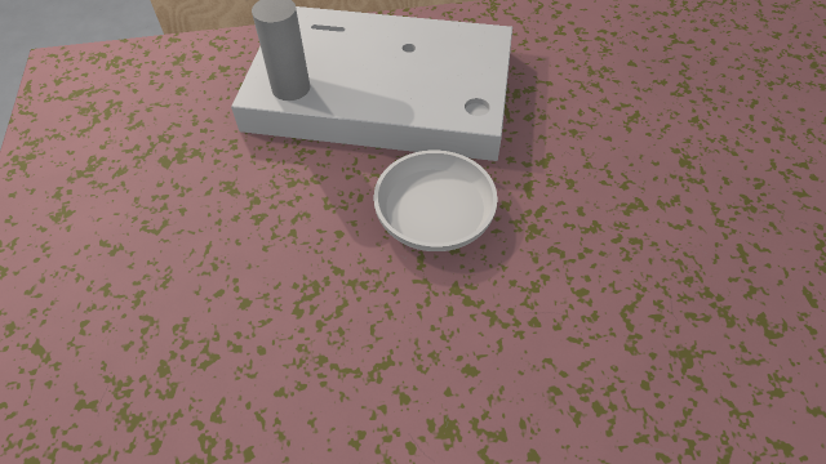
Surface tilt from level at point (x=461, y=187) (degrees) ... 0
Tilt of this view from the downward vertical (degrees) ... 35
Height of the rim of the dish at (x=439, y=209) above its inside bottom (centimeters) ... 0.9
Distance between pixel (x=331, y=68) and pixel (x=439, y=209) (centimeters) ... 11.1
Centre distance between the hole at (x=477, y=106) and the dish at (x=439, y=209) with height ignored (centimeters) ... 6.2
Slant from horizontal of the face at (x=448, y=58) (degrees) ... 0
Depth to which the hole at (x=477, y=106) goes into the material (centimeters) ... 0.4
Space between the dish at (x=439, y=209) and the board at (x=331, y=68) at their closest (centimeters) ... 0.8
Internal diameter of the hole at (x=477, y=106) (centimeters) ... 1.4
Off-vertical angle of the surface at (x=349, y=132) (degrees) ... 0
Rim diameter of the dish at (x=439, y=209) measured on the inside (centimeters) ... 5.9
